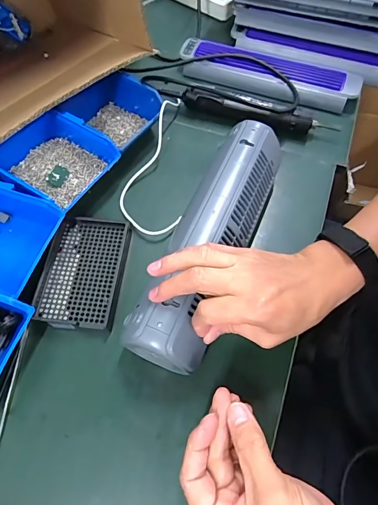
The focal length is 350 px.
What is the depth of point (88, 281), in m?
0.411
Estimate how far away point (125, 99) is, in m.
0.489
